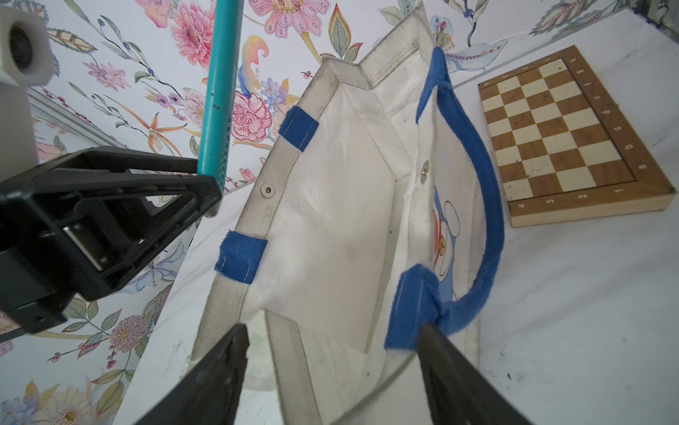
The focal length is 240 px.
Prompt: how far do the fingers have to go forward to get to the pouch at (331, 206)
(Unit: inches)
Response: Something like 7.6in.

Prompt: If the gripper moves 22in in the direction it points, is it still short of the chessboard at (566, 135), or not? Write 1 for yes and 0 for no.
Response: 0

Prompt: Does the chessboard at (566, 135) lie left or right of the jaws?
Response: Confirmed: right.

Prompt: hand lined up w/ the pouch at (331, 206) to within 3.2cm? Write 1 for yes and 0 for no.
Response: 0

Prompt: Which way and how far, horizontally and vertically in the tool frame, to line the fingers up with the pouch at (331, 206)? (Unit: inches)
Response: Move 0.1in left and 1.7in down.

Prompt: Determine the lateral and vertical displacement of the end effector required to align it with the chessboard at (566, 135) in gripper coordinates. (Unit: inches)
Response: Go 11.0in right and 1.2in up.

